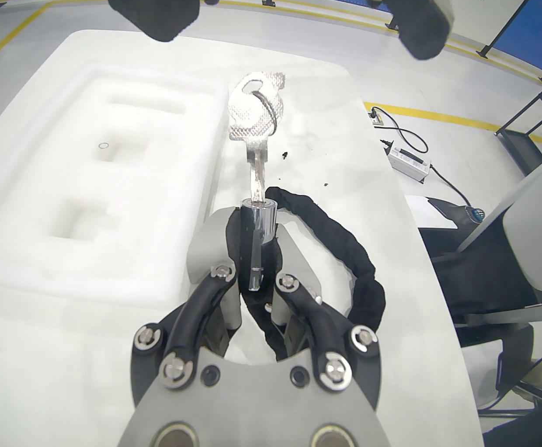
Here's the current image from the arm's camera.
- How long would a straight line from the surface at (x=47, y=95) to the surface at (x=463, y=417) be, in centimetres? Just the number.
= 65.9
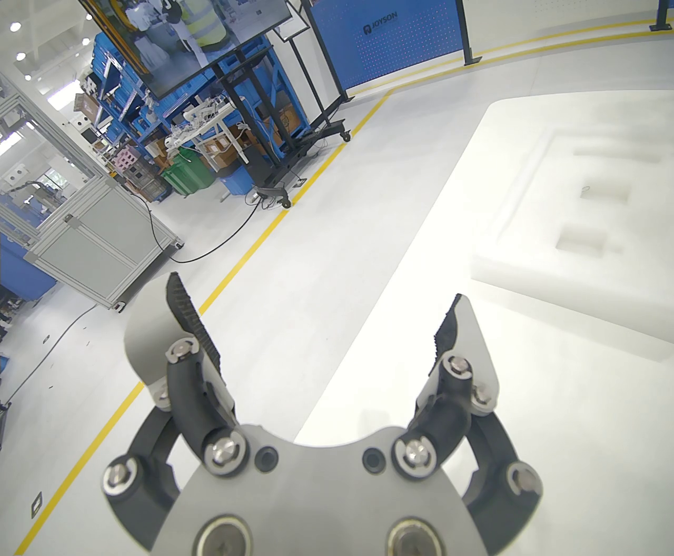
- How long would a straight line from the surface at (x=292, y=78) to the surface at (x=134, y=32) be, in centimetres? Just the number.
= 197.6
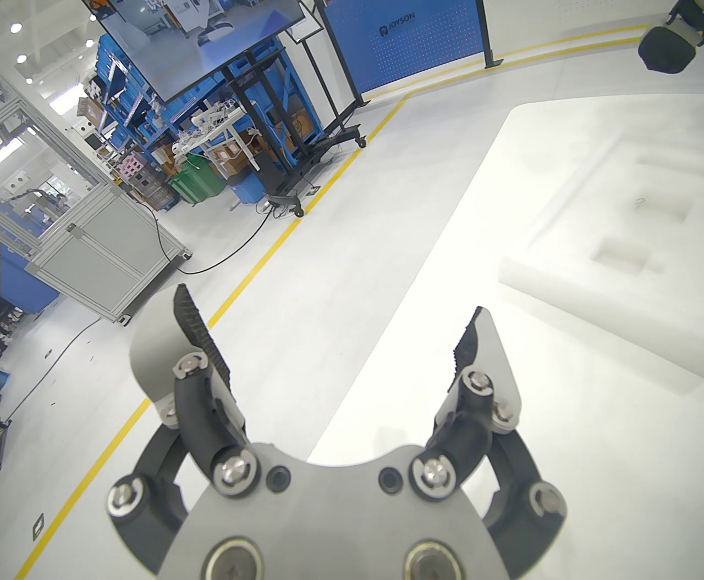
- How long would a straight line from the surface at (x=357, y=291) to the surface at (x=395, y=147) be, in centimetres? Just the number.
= 147.5
